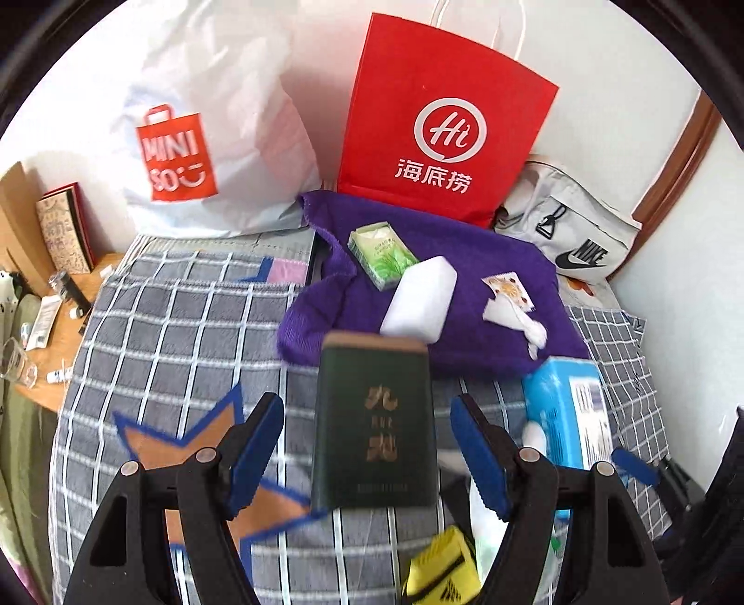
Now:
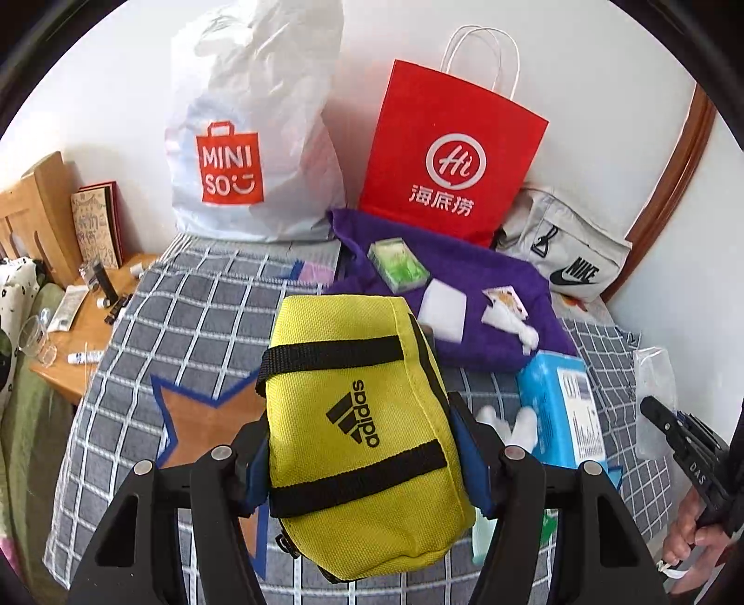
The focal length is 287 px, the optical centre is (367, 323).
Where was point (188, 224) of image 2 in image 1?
[144, 224]
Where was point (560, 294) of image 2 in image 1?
[565, 277]
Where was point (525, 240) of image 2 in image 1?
[529, 219]
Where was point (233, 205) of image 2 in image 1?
[184, 201]
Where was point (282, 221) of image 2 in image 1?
[244, 213]
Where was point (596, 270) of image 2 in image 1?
[605, 253]
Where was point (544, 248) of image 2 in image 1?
[551, 228]
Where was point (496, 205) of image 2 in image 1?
[498, 180]
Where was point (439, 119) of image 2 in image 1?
[428, 81]
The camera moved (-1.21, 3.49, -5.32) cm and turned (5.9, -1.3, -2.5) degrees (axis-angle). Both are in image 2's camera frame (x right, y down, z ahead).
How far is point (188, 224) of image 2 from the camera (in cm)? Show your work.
Match in image 1: (144, 224)
Lens distortion: too large to triangulate
Depth by eye ≈ 33.9 cm
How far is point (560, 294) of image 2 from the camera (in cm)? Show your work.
Match in image 1: (565, 277)
Lens distortion: too large to triangulate
Depth by eye ≈ 48.6 cm
